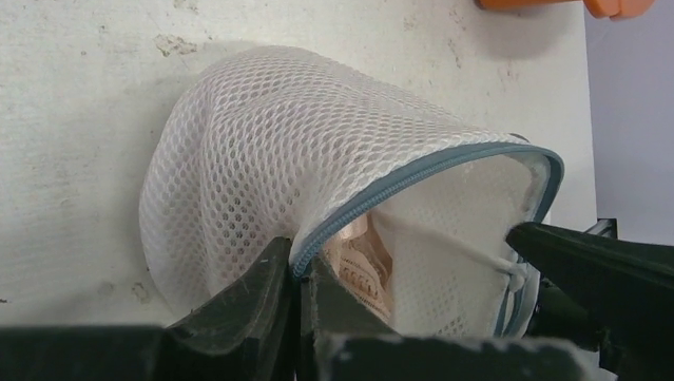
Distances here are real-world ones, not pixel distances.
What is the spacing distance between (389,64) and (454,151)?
8.83 inches

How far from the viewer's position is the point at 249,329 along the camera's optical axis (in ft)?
0.25

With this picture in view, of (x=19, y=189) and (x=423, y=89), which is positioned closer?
(x=19, y=189)

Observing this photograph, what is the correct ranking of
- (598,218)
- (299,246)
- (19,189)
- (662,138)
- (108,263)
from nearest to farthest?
(299,246) → (19,189) → (108,263) → (662,138) → (598,218)

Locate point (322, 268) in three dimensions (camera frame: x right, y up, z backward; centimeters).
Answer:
(-0.4, -1.9, -11.2)

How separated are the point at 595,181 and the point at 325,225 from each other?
687 millimetres

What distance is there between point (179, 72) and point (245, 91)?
0.07 meters

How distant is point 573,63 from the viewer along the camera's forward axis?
0.63 metres

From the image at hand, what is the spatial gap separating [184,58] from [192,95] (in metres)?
0.05

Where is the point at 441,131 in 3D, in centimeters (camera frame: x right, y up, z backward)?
(3.3, 1.9, -14.8)

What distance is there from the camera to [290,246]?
0.13 m

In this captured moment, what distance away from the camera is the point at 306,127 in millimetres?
156

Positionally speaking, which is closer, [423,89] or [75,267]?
[75,267]

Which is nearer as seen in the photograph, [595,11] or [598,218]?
[595,11]

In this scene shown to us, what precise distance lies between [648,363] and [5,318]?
0.866 feet

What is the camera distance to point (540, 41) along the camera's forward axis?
553 millimetres

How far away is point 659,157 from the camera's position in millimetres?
677

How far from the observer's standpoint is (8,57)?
6.91 inches

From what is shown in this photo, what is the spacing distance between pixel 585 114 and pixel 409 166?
2.077ft

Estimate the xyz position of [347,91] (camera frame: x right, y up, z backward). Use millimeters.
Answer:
(4, 37, -172)

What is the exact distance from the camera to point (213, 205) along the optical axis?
0.573 feet

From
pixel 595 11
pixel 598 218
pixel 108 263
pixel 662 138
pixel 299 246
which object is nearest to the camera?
pixel 299 246

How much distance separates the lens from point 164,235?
0.19 metres
